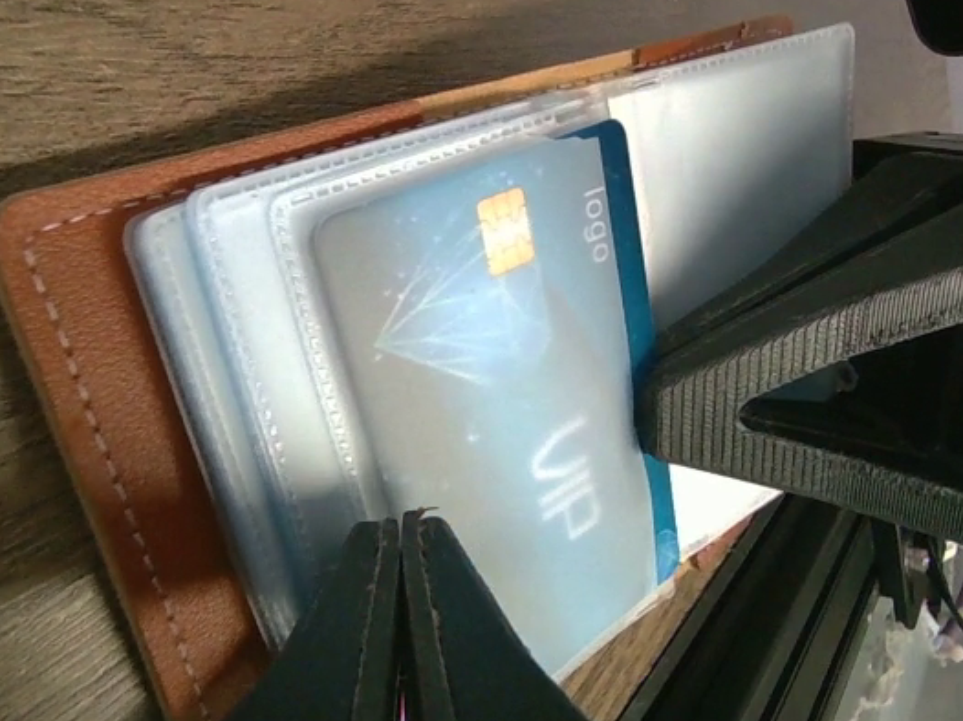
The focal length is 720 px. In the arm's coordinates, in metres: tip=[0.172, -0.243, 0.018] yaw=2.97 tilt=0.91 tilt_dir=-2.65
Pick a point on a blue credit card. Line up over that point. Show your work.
Blue credit card: at (478, 350)
Where the gripper would land: (337, 544)
Error right in the image ≈ 0.011 m
Error up in the image ≈ 0.027 m
Image right, in the arm's axes = (cos(yaw), sin(yaw)) = (cos(2.97), sin(2.97)) = (-0.985, 0.171)
Image up, in the arm's axes = (-sin(yaw), cos(yaw)) = (-0.171, -0.985)
Move = error right · image right + error up · image up = 0.011 · (-0.985, 0.171) + 0.027 · (-0.171, -0.985) = (-0.015, -0.025) m
New position = tip + move = (0.172, -0.243) + (-0.015, -0.025) = (0.157, -0.268) m
Distance to move = √((-0.015)² + (-0.025)²) = 0.029 m
Lined up before the move (within 0.02 m)? 0.029 ≥ 0.02, so no
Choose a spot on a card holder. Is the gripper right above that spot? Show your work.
Card holder: at (75, 333)
Where the gripper would land: (337, 544)
Error right in the image ≈ -0.040 m
Error up in the image ≈ 0.030 m
Image right, in the arm's axes = (cos(yaw), sin(yaw)) = (cos(2.97), sin(2.97)) = (-0.985, 0.171)
Image up, in the arm's axes = (-sin(yaw), cos(yaw)) = (-0.171, -0.985)
Move = error right · image right + error up · image up = -0.040 · (-0.985, 0.171) + 0.030 · (-0.171, -0.985) = (0.034, -0.036) m
New position = tip + move = (0.172, -0.243) + (0.034, -0.036) = (0.206, -0.279) m
Distance to move = √(0.034² + (-0.036)²) = 0.050 m
Lined up (within 0.02 m)? 0.050 ≥ 0.02, so no
